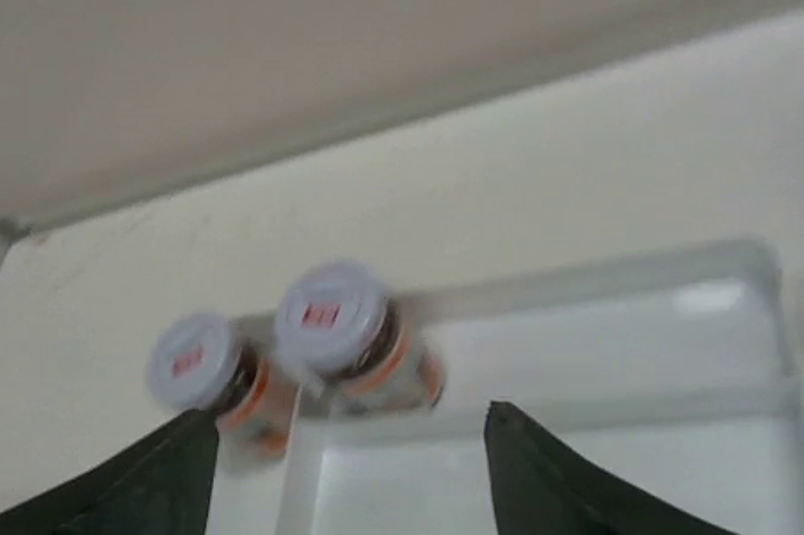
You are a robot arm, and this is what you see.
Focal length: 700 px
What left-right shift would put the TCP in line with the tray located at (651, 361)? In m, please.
right by 0.15 m
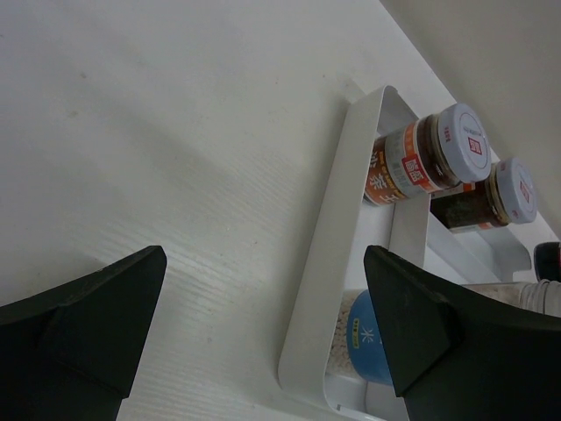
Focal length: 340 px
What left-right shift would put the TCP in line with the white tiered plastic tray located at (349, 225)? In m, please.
right by 0.06 m
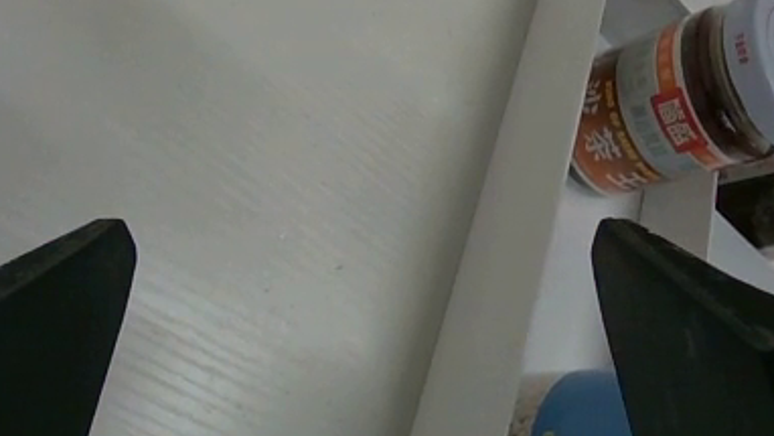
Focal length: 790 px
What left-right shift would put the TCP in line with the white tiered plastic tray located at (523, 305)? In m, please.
right by 0.05 m
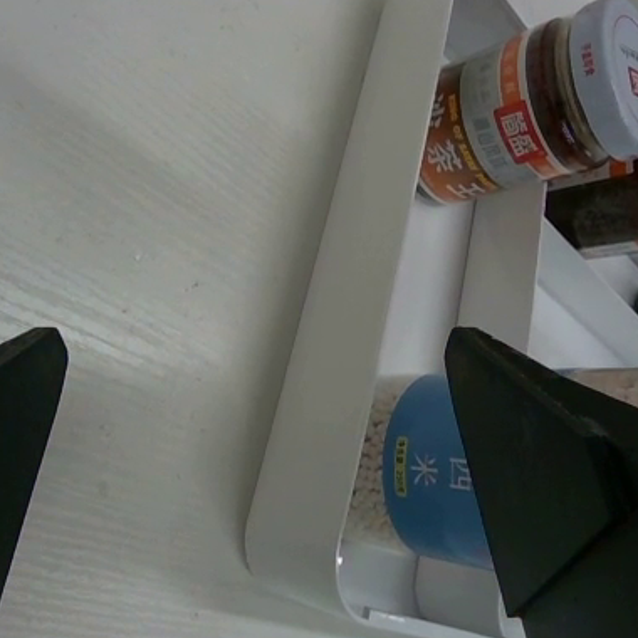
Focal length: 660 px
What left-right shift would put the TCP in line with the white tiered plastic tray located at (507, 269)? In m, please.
right by 0.11 m
